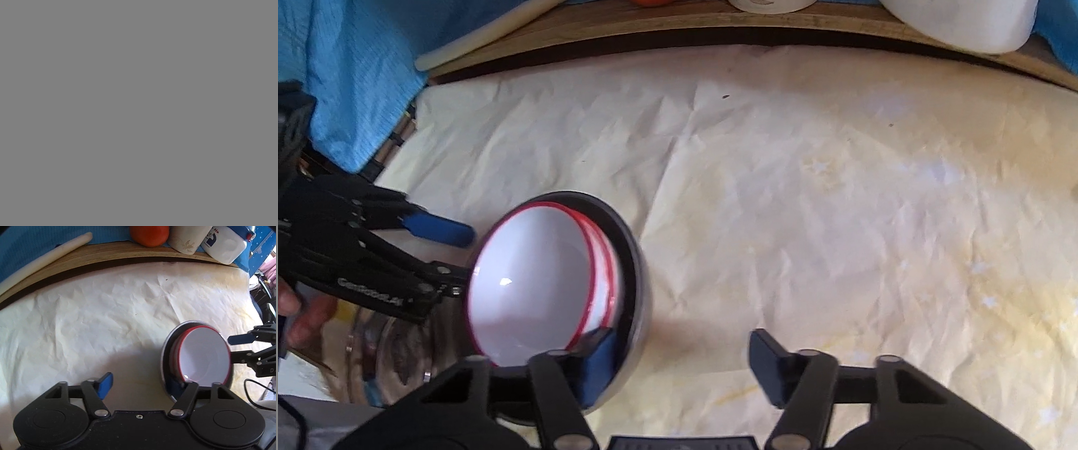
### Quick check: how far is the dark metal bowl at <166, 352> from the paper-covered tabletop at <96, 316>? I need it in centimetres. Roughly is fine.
13 centimetres

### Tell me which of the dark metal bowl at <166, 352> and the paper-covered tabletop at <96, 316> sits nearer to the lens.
the dark metal bowl

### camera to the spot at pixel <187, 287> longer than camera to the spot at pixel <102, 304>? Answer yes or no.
yes

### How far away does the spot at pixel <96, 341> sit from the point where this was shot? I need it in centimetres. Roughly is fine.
19 centimetres

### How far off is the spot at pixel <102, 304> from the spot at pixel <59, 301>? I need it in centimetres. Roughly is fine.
8 centimetres

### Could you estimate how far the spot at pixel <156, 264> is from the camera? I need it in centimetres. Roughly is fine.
24 centimetres

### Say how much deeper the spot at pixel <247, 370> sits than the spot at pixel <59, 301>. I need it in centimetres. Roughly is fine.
3 centimetres

